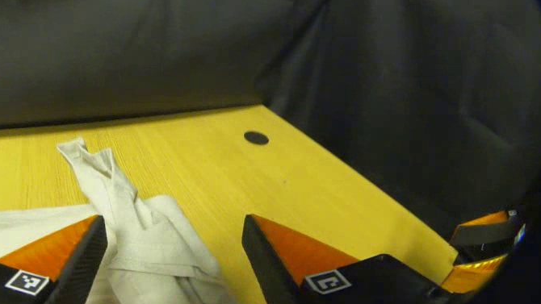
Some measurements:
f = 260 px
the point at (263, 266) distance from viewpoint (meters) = 0.119
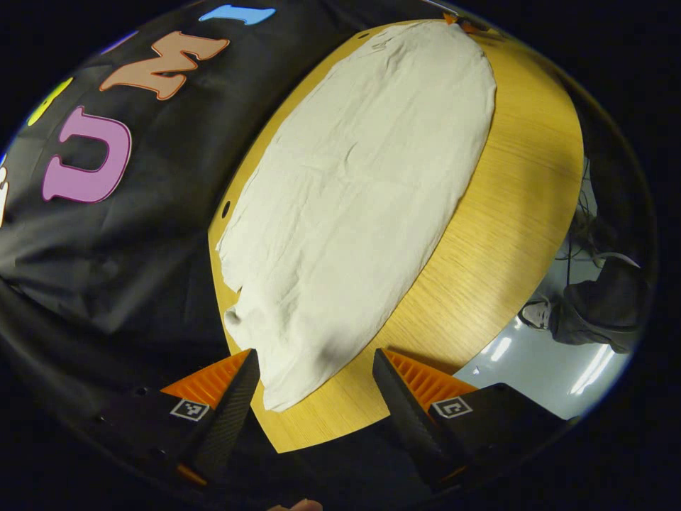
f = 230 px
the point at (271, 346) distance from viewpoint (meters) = 0.231
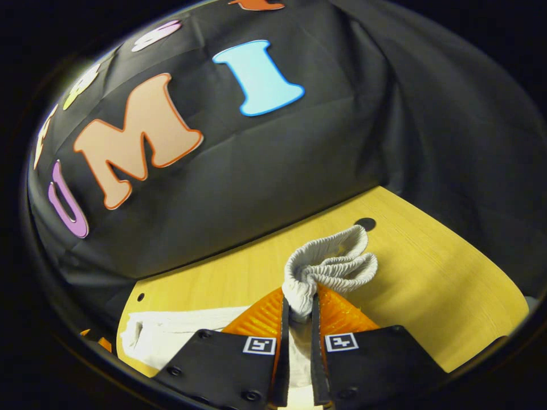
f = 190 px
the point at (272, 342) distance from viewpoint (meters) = 0.059
